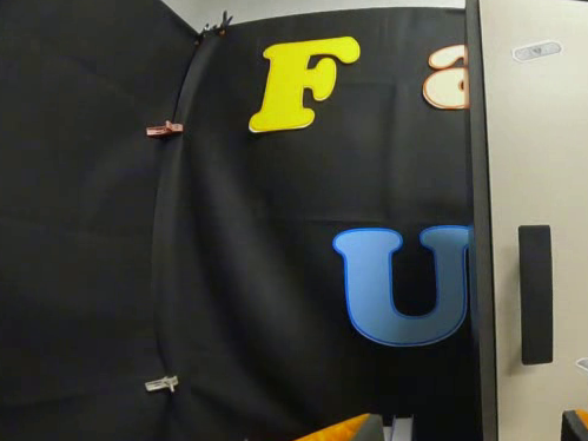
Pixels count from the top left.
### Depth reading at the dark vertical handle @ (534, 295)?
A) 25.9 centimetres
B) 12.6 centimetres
A

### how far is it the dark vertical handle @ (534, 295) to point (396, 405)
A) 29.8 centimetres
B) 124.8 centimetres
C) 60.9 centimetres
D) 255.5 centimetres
C

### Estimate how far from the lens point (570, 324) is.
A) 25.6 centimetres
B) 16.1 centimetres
A

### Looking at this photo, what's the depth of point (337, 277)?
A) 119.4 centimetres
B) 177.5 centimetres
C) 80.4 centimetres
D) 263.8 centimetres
C

